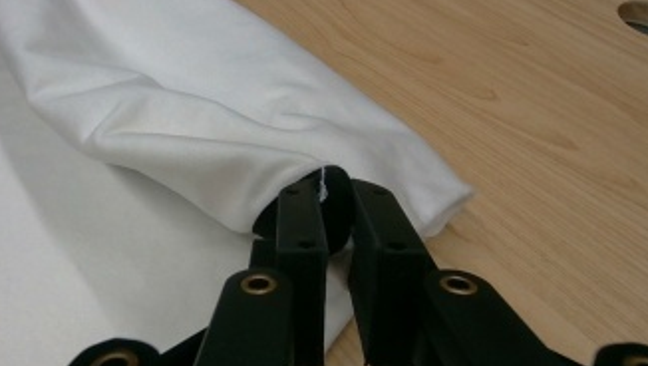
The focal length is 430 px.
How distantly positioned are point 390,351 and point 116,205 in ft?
0.508

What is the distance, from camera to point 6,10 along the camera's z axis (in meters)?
0.169

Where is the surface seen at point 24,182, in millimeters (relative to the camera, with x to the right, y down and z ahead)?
(-142, -1, 192)

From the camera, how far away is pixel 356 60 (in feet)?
0.898

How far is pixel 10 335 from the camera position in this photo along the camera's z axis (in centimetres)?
15.2

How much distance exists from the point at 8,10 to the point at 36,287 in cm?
11.4

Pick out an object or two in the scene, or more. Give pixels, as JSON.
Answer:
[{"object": "cloth", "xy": [167, 90]}]

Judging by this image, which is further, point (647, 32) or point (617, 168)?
point (647, 32)

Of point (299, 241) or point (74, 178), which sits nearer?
point (299, 241)

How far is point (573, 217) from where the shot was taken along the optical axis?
216 millimetres

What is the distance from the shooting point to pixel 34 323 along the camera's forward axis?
0.509 ft

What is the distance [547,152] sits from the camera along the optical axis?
0.789 ft

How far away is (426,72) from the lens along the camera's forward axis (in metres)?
0.273

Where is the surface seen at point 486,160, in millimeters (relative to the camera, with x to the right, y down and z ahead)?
(83, -12, 233)

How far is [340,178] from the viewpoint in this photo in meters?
0.108

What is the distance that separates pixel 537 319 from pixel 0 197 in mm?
241

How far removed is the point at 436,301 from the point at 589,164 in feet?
0.690
